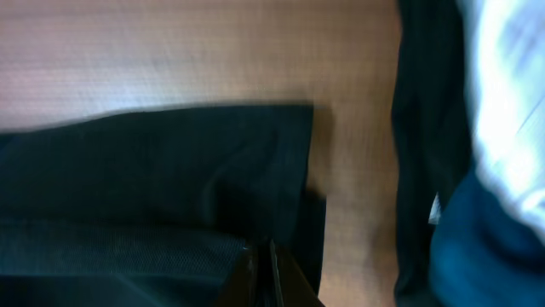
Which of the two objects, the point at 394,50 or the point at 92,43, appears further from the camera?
the point at 92,43

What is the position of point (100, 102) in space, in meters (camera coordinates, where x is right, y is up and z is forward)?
(-0.138, 0.041, 0.224)

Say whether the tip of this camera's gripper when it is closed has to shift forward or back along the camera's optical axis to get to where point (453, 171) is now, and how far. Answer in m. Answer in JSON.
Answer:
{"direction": "forward", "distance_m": 0.036}

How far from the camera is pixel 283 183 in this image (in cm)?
20.1

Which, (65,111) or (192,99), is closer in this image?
(192,99)

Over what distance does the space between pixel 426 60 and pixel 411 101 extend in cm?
2.3

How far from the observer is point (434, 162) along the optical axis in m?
0.141

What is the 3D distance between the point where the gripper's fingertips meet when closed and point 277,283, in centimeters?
3.1

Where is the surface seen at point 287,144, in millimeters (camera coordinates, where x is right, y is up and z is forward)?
(12, 6, 197)

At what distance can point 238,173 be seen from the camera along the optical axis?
21.5 centimetres

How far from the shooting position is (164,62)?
0.689 ft

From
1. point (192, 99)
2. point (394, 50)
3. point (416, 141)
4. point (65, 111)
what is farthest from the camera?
point (65, 111)

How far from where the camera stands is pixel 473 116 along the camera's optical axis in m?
0.120

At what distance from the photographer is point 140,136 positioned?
9.18 inches

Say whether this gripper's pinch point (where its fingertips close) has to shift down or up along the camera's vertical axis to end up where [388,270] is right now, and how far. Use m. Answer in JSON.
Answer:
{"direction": "down", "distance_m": 0.043}

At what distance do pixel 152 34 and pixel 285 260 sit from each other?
205mm

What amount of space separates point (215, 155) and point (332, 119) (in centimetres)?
9.5

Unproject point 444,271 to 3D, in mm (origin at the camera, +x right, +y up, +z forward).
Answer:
(82, -56, 128)

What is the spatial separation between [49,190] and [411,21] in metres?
0.324

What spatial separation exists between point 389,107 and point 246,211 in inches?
4.95

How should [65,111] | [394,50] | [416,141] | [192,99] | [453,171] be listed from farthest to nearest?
[65,111] > [192,99] > [394,50] > [416,141] > [453,171]

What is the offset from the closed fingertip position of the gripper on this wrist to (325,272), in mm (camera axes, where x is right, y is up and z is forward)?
(39, -48, 96)

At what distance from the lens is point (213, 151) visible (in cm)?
22.1

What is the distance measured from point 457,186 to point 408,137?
0.042 m

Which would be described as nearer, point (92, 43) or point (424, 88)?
point (424, 88)

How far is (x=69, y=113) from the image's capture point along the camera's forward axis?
0.230 m

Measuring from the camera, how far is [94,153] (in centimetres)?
24.6
